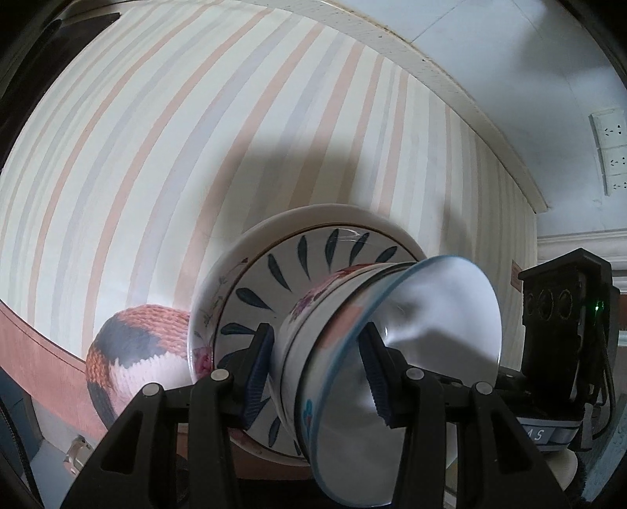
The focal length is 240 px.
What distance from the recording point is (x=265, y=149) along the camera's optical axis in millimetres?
178

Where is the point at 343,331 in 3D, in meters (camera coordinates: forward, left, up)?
(0.074, -0.009, -0.021)

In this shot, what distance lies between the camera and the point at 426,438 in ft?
0.152

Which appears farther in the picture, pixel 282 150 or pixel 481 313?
pixel 282 150

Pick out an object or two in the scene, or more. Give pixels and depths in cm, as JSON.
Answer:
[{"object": "striped bench", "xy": [165, 129], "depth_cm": 14.5}]

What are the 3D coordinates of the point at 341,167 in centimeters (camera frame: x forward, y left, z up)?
(20.4, -2.4, 8.8)

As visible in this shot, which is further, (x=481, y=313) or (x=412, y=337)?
(x=412, y=337)

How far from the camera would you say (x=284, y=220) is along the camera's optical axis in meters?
0.148

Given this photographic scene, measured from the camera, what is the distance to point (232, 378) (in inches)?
2.95

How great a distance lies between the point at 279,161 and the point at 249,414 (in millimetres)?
177

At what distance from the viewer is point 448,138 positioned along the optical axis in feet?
0.910

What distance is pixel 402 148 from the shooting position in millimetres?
236

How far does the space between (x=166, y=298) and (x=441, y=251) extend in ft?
0.911

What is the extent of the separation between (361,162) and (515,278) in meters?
0.397

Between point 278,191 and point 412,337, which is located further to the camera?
point 278,191

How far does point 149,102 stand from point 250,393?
9.21 inches

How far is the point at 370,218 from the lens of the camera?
7.11 inches

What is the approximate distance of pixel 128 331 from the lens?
0.132m
